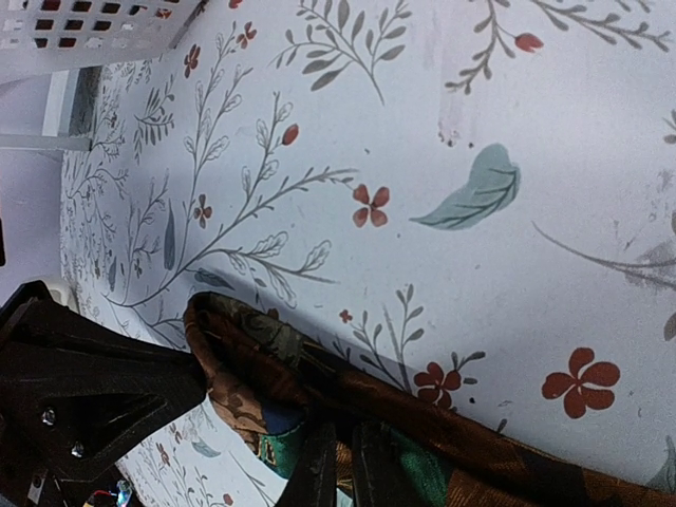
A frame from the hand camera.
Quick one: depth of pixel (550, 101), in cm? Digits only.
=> 6.4
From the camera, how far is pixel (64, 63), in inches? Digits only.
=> 4.7
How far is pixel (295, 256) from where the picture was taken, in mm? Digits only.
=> 112
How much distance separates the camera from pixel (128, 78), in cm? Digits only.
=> 21.3
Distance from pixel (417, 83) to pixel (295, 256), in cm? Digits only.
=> 6.2
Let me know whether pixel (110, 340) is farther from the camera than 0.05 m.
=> Yes.
